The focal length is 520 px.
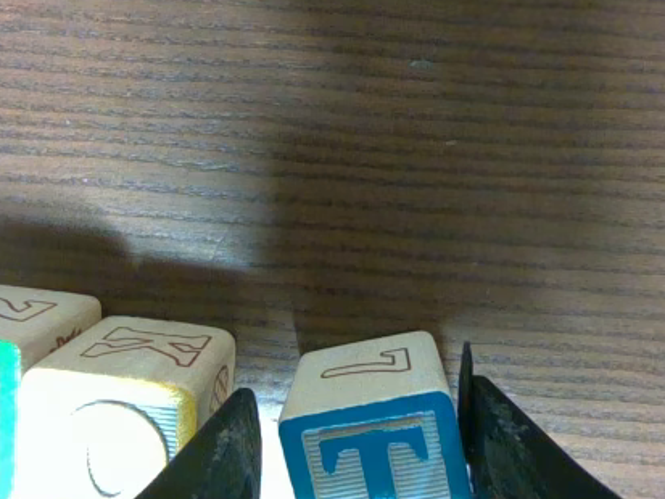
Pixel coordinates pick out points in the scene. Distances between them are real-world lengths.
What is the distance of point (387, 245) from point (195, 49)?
5.6 cm

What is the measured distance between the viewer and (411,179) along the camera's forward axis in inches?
4.27

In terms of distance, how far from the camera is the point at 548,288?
0.112m

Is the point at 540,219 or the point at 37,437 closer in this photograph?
the point at 37,437

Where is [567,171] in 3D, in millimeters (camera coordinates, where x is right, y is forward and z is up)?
(49, 107, 16)

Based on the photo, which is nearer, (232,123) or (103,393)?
(103,393)

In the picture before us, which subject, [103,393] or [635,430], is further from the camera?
[635,430]

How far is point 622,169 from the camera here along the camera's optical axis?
107 millimetres

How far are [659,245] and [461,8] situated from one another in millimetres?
65

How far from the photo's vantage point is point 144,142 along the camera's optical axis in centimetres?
10.9

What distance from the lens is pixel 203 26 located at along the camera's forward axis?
0.105 m

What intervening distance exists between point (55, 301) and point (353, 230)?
0.063 m

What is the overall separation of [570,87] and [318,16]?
2.10 inches

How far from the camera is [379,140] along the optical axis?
10.8cm

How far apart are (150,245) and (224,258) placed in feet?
0.053

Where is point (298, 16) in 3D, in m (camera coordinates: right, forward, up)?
(-0.007, 0.104, 0.047)

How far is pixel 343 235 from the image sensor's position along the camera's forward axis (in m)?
0.111

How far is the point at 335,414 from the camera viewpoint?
8.1 cm

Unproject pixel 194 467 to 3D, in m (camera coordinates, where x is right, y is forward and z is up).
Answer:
(-0.017, 0.065, -0.027)

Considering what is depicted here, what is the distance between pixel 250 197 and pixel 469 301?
5.2 centimetres

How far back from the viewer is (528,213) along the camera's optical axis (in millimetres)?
109
